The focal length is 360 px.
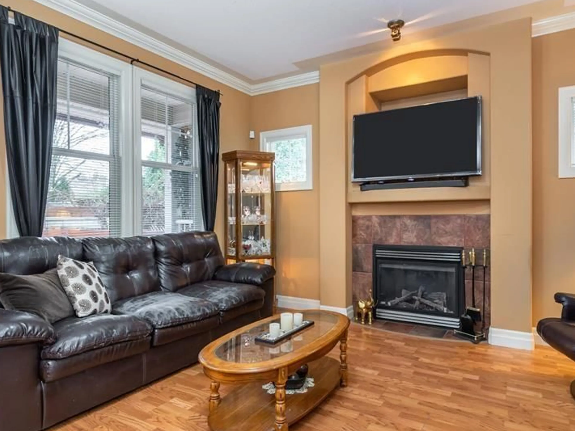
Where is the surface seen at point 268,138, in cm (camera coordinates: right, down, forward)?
(-25, -108, 505)

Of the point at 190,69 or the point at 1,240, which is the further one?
the point at 190,69

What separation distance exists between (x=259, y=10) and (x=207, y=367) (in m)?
2.93

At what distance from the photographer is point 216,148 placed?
4.50m

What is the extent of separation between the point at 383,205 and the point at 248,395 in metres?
2.64

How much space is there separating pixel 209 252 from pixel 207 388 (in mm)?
1628

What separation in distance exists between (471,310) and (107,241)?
3465mm

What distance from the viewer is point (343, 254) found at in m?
4.20

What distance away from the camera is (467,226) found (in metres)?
3.63

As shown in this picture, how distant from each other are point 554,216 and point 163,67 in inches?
168

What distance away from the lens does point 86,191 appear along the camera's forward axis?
3400 millimetres

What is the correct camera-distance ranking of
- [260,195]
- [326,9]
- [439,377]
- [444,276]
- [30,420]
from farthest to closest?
[260,195] → [444,276] → [326,9] → [439,377] → [30,420]

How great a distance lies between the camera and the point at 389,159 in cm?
390

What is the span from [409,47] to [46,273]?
3.86m

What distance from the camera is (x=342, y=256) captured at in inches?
166

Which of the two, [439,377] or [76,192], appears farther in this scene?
[76,192]

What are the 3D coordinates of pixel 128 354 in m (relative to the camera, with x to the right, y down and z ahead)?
(-1.03, 0.91, 2.41)

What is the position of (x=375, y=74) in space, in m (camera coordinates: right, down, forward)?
(1.04, -1.66, 4.13)

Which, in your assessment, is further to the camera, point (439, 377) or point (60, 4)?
point (60, 4)

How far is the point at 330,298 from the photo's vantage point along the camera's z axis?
4276 mm

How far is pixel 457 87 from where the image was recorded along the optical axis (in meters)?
3.81

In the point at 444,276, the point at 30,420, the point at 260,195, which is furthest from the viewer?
the point at 260,195

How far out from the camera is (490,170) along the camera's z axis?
3323 mm
